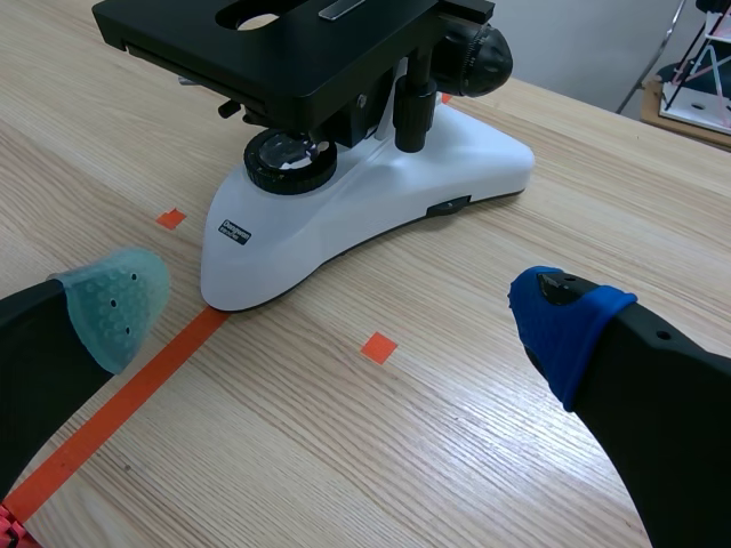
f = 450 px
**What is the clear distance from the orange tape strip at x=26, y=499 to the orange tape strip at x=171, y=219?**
9.2cm

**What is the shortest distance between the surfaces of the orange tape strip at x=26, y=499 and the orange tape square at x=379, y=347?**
10.1cm

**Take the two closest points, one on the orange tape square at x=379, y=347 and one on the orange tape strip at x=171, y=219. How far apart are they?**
19.3cm

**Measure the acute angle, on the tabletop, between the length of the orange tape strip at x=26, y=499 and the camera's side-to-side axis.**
56°

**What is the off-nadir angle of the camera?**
37°

